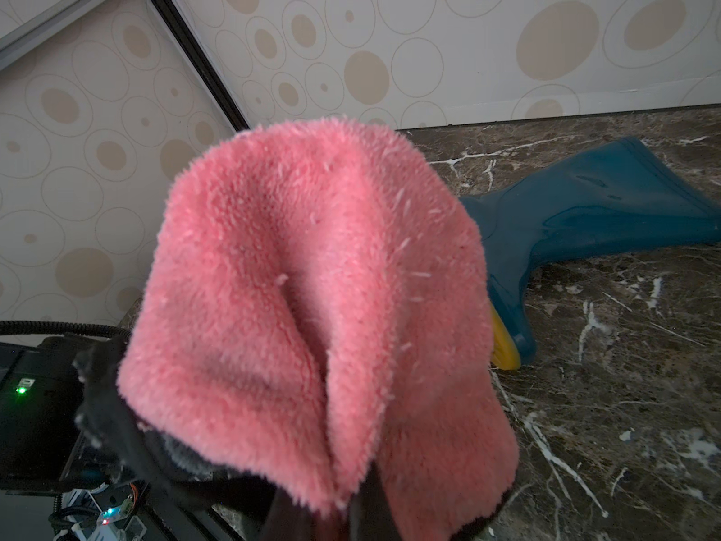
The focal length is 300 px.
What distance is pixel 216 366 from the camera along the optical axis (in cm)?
6.6

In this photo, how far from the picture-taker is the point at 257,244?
72 mm

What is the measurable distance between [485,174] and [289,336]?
0.542 m

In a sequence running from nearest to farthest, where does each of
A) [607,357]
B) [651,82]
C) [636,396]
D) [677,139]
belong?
1. [636,396]
2. [607,357]
3. [677,139]
4. [651,82]

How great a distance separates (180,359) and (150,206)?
0.831 m

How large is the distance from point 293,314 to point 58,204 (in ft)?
2.559

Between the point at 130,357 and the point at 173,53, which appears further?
the point at 173,53

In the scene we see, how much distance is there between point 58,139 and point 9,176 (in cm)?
10.8

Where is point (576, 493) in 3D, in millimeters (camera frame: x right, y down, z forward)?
(192, 188, 296)

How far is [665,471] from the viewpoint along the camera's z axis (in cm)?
28.9

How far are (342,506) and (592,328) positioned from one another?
1.302 ft

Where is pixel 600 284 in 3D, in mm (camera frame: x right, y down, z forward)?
(280, 15, 387)

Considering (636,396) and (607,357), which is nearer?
(636,396)

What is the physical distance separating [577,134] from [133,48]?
0.904 metres

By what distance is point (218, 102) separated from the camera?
82.4 centimetres

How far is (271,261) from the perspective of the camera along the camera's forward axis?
73mm

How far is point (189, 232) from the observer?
0.068 meters

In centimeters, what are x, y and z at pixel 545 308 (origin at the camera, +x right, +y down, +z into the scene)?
(21.9, 4.2, 39.0)

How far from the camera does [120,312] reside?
68.5cm

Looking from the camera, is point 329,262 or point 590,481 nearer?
point 329,262

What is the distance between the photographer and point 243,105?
0.843 metres

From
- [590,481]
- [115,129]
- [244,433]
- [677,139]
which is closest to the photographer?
[244,433]

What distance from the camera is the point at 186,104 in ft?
2.482
